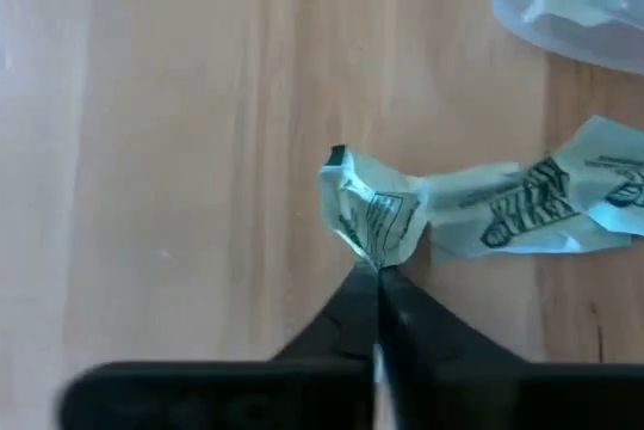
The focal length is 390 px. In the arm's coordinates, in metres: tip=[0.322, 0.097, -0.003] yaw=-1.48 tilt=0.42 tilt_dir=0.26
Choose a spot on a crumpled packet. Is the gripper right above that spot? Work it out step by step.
Crumpled packet: at (371, 215)
Going straight down, the gripper lands at: (379, 286)
Error right in the image ≈ -0.002 m
Error up in the image ≈ 0.019 m
Image right, in the arm's axes = (cos(yaw), sin(yaw)) = (cos(-1.48), sin(-1.48)) = (0.091, -0.996)
Image up, in the arm's axes = (-sin(yaw), cos(yaw)) = (0.996, 0.091)
Move = error right × image right + error up × image up = -0.002 × (0.091, -0.996) + 0.019 × (0.996, 0.091) = (0.019, 0.004) m
Target = tip + move = (0.322, 0.097) + (0.019, 0.004) = (0.341, 0.101) m
Length of the move = √(0.019² + 0.004²) = 0.019 m
Lined up (within 0.02 m)? 0.019 < 0.02, so yes
